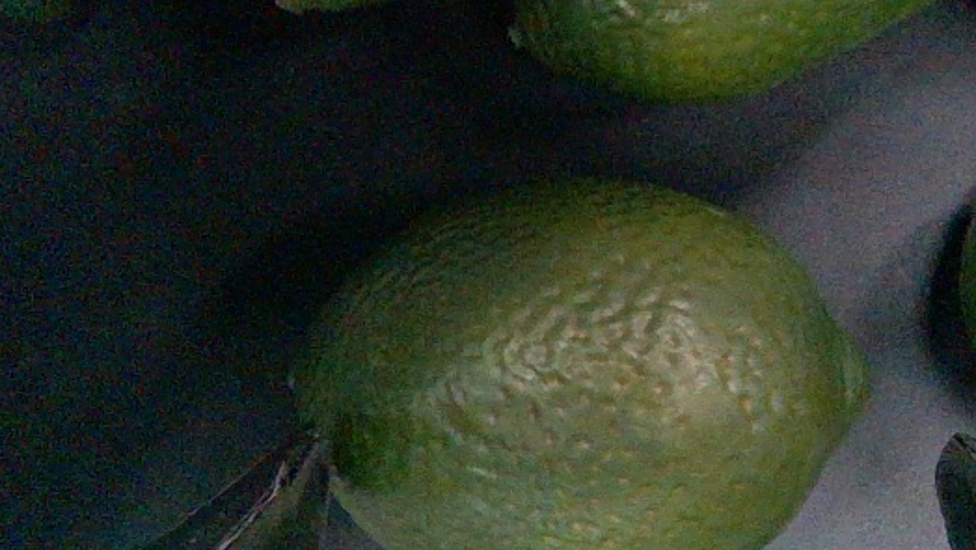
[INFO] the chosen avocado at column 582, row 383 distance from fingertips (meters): 0.015
